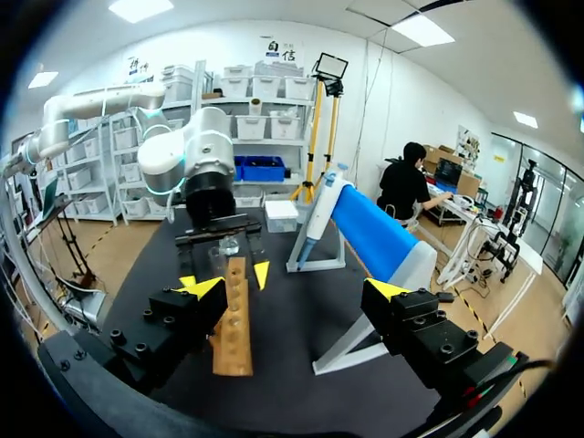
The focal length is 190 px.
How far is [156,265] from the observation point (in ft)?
1.44

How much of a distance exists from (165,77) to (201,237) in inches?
81.52

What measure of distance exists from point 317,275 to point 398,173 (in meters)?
1.41

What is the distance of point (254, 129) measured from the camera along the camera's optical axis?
162.8 centimetres

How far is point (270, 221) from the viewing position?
640 mm

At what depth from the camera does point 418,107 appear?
2.31m

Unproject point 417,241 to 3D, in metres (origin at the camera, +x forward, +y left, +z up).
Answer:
(0.168, -0.125, -0.029)

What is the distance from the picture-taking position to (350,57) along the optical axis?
1888 mm

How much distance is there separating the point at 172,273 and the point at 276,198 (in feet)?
6.07

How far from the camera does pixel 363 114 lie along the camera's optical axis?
7.457 feet

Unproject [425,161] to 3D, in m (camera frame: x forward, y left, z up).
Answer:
(2.527, -2.108, 0.846)

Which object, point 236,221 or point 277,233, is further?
point 277,233

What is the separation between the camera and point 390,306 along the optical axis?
0.224ft

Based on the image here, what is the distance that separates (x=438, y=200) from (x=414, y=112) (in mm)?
1906

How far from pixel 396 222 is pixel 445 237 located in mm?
2923

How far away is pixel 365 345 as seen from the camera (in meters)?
0.30

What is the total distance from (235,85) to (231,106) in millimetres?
408

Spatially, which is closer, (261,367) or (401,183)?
(261,367)

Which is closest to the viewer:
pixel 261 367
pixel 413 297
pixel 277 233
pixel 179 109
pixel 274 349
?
pixel 413 297

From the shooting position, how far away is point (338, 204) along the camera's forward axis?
331 mm

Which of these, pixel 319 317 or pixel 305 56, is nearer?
pixel 319 317

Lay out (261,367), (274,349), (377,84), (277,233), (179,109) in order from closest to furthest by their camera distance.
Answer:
(261,367)
(274,349)
(277,233)
(179,109)
(377,84)

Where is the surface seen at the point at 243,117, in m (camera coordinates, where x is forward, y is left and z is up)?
(1.536, 0.473, 0.863)
